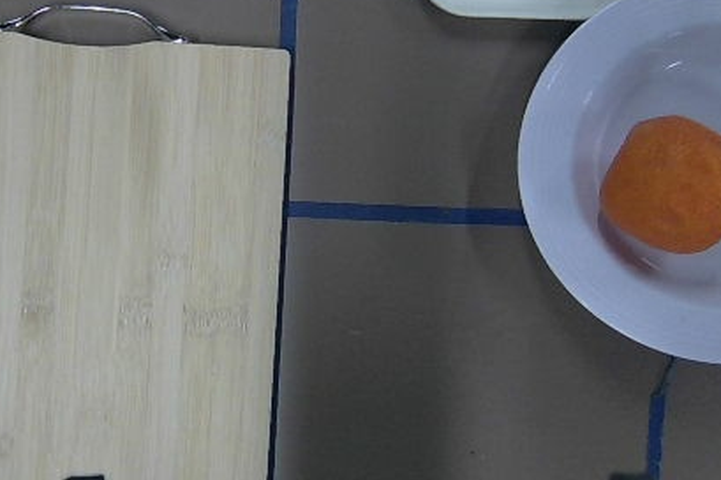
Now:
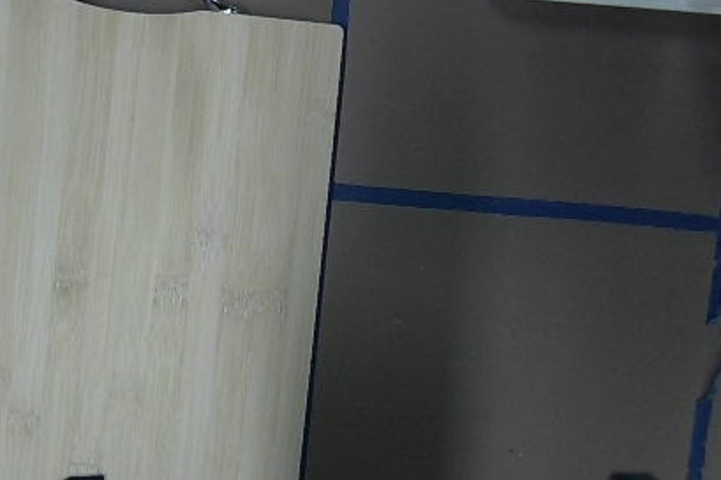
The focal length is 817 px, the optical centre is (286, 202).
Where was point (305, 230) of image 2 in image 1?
[262, 247]
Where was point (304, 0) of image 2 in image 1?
[252, 27]
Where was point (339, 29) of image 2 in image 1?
[286, 53]
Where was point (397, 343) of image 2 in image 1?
[357, 353]
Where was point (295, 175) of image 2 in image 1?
[249, 195]
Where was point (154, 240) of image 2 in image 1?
[116, 263]
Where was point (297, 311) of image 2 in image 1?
[257, 326]
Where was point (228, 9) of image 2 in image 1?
[179, 39]
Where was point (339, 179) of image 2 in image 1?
[293, 196]
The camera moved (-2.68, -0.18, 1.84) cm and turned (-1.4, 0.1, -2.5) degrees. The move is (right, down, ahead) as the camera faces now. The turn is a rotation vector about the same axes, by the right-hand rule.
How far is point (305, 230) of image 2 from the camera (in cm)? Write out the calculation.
Match in image 1: (262, 247)
Lens distortion: small
Without the rotation = (262, 247) rotated by (1.4, -0.1, 2.5) degrees = (259, 226)
Disparity in x = 259 - 305 = -46 px
Pixels from centre = 259 - 286 = -27 px
Depth = (focal length × move right - pixels from centre × move ahead) / disparity = (817 × (-2.68) - (-27) × 1.84) / (-46) = (-2189.56 - (-49.68)) / (-46) = -2139.88 / (-46) = 46.5 cm
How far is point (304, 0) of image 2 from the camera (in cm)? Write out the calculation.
Match in image 1: (252, 27)
Lens distortion: small
Without the rotation = (252, 27) rotated by (1.4, -0.1, 2.5) degrees = (259, 5)
Disparity in x = 259 - 304 = -45 px
Pixels from centre = 259 - 286 = -27 px
Depth = (focal length × move right - pixels from centre × move ahead) / disparity = (817 × (-2.68) - (-27) × 1.84) / (-45) = (-2189.56 - (-49.68)) / (-45) = -2139.88 / (-45) = 47.6 cm
